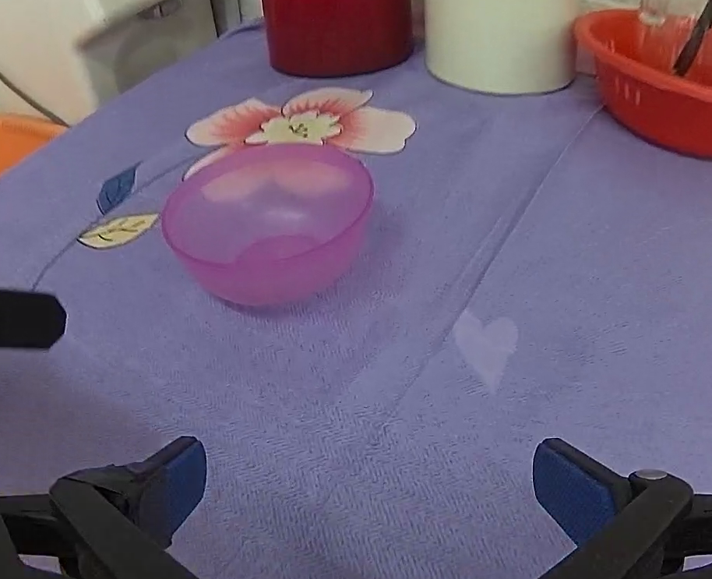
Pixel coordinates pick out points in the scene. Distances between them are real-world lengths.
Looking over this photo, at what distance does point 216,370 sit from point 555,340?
0.151 m

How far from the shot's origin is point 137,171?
37.8 cm

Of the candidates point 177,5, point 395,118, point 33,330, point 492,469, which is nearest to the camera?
point 33,330

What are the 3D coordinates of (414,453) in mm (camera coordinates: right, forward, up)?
(22, 214, -62)

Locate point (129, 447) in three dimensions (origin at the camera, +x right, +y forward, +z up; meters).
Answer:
(-0.095, 0.224, -0.066)

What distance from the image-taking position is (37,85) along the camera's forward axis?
0.618 metres

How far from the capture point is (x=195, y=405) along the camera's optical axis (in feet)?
0.780

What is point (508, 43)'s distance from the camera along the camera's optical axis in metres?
0.399

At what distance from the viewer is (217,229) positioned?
0.301 m

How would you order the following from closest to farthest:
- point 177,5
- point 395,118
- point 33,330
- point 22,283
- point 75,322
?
point 33,330 < point 75,322 < point 22,283 < point 395,118 < point 177,5

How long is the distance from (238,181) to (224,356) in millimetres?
100

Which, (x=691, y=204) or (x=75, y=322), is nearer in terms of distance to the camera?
(x=75, y=322)

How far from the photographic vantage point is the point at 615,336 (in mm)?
246

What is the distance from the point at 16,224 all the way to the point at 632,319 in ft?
1.261

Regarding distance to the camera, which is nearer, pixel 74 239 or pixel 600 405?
pixel 600 405

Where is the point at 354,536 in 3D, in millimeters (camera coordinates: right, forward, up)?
(-1, 192, -87)

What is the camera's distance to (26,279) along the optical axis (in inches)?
12.18

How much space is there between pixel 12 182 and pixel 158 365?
25.9cm

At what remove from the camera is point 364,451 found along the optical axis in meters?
0.217

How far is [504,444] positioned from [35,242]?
305 millimetres

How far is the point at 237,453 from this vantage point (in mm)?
220

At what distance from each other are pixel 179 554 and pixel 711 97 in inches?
14.51

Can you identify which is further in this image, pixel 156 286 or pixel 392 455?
pixel 156 286
